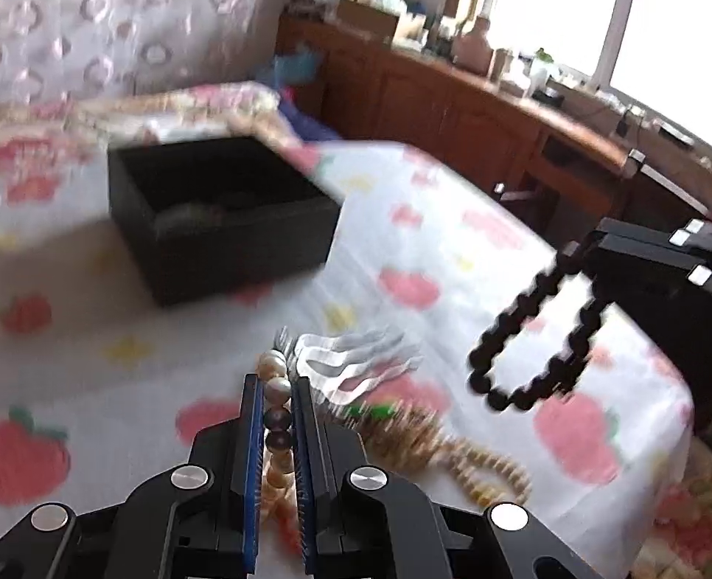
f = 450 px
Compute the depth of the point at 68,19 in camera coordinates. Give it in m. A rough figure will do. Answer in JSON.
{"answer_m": 1.38}
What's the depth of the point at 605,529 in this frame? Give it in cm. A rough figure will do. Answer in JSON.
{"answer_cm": 21}
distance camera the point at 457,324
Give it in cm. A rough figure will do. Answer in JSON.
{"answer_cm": 32}
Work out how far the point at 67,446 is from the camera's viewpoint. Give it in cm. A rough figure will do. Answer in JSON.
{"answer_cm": 17}
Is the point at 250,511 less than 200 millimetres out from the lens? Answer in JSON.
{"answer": true}
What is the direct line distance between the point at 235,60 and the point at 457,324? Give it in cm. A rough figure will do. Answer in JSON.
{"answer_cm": 215}
